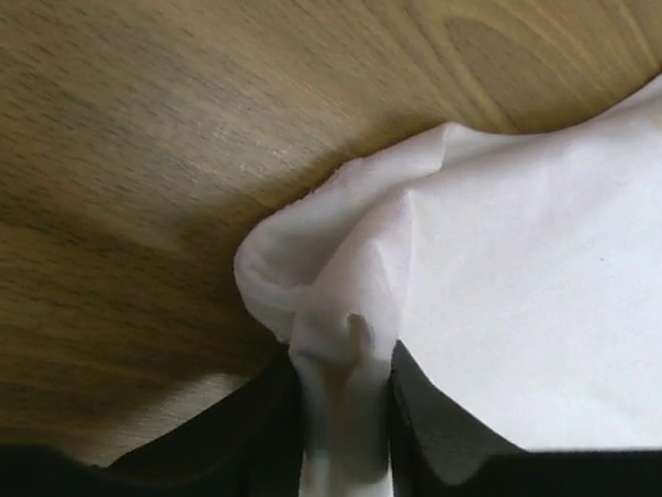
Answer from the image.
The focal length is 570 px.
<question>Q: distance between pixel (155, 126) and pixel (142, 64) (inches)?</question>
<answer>about 0.5 inches</answer>
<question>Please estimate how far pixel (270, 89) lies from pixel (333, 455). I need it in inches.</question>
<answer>about 3.3 inches</answer>
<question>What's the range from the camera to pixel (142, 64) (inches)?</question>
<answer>about 4.7 inches</answer>
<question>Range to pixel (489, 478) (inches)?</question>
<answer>about 1.5 inches</answer>
